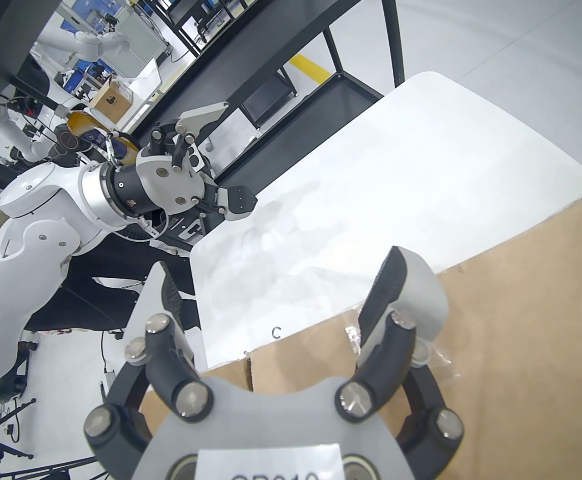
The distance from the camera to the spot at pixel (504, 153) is 25.7 centimetres.
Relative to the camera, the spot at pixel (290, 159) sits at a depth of 69.0 centimetres.
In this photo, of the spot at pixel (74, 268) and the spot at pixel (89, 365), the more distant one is the spot at pixel (89, 365).
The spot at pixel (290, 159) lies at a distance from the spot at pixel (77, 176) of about 55.7 centimetres.
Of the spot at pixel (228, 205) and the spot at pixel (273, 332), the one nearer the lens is the spot at pixel (228, 205).
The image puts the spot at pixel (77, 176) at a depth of 22.3 centimetres.
